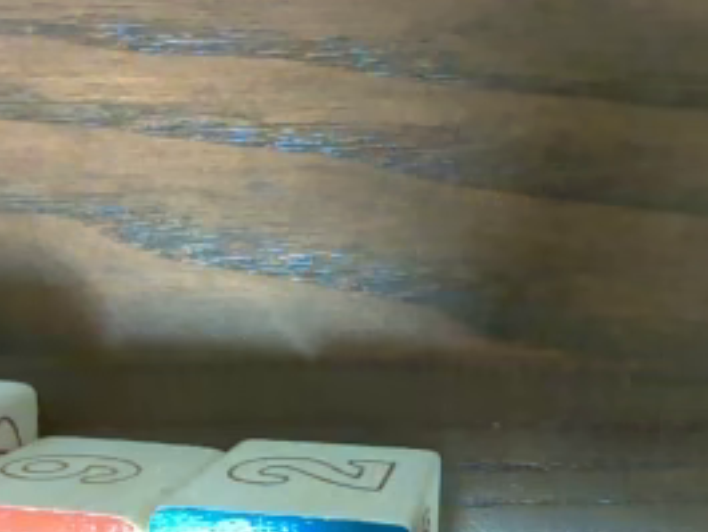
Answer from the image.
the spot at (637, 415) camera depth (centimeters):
11.4
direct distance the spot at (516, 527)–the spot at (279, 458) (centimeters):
3.5
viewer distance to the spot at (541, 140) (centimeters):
11.5
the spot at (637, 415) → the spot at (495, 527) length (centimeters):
2.5
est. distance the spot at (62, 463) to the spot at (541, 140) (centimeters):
7.6
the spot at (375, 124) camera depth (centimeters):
12.0
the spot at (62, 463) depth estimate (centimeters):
11.6
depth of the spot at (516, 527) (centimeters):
11.8
